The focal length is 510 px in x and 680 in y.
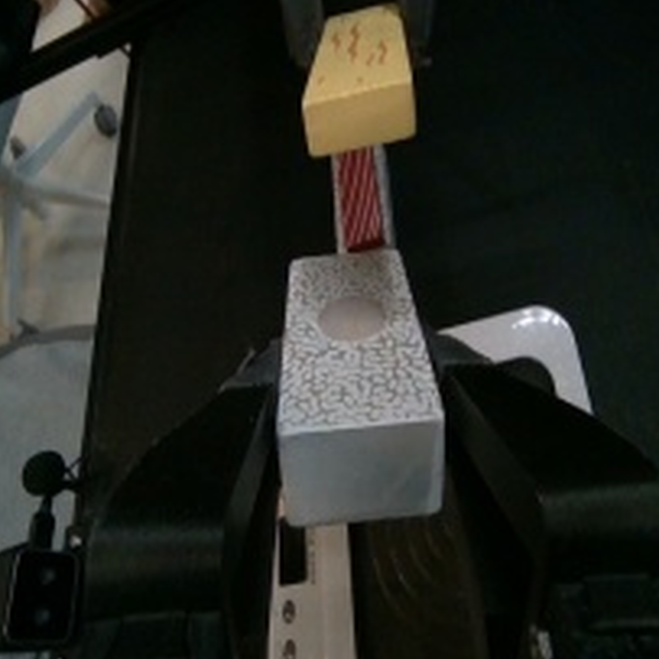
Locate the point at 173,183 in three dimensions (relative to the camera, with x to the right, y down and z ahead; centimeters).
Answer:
(-14.3, -10.1, 46.4)

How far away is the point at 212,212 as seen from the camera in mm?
433

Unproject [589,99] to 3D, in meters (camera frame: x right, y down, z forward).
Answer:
(0.181, -0.121, 0.349)

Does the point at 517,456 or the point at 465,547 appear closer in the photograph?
the point at 517,456

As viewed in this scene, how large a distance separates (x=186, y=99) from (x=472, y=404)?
478 millimetres

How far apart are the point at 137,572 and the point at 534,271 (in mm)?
296

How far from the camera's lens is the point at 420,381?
0.11 m

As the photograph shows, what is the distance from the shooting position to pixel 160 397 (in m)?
0.38

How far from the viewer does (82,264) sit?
4.297 feet

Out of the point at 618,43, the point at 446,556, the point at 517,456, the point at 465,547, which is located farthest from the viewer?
the point at 618,43

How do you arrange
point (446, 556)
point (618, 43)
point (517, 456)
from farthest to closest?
point (618, 43) → point (446, 556) → point (517, 456)

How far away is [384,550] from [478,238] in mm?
163

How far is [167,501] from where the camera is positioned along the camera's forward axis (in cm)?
7.7

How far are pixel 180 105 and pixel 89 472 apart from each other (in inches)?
10.96

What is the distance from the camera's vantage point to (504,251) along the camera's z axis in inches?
12.99

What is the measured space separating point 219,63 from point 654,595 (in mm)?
518

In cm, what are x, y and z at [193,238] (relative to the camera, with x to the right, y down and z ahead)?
(-11.6, -5.8, 43.0)

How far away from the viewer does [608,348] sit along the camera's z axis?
11.33 inches

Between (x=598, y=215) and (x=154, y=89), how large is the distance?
0.44 meters

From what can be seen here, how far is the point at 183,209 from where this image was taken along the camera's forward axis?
1.468 ft

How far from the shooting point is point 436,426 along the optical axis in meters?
0.10

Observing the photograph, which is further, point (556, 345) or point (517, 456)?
point (556, 345)
